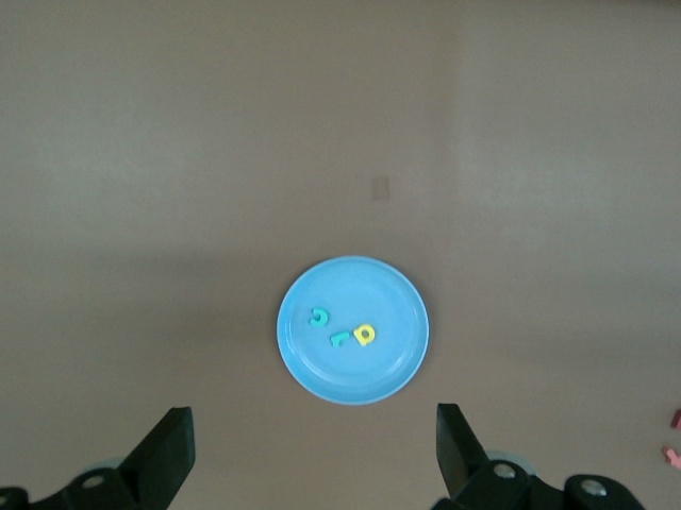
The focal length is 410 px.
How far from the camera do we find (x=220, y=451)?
58.8cm

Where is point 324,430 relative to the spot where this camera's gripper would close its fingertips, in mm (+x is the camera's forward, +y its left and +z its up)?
(415, 18, -180)

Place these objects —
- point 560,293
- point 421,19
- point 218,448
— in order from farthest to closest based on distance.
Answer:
point 218,448
point 560,293
point 421,19

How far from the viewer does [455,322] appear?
55.6 cm

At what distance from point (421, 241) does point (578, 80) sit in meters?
0.280

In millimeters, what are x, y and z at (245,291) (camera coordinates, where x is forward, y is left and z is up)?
(559, 133, -43)

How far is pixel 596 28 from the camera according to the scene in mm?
504

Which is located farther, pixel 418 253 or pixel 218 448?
pixel 218 448

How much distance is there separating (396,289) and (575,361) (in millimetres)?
265

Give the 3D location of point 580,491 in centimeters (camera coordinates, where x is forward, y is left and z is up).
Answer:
(9.5, -5.5, -5.4)

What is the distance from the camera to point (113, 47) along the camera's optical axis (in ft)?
1.719

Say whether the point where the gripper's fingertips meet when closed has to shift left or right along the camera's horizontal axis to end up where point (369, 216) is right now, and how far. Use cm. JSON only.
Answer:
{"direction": "right", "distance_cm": 4.4}

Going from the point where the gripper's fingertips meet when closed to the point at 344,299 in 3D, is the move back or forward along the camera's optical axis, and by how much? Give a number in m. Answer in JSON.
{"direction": "forward", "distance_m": 0.391}

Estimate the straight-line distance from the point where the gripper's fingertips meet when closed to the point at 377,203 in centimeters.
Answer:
40.3

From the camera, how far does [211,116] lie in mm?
531

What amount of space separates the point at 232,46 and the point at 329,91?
5.34 inches

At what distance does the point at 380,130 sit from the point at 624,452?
557 mm

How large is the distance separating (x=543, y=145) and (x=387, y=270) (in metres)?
0.255

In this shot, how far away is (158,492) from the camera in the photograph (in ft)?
0.394

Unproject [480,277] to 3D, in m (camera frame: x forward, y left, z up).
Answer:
(0.548, -0.182, -0.024)

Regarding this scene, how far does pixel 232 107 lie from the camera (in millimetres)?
529

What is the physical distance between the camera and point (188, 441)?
0.145 metres

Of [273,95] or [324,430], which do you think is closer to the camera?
[273,95]

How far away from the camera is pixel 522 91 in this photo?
51.7 cm

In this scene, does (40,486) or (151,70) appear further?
(40,486)

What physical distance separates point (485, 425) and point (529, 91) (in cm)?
44.8

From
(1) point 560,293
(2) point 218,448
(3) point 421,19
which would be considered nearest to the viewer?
(3) point 421,19
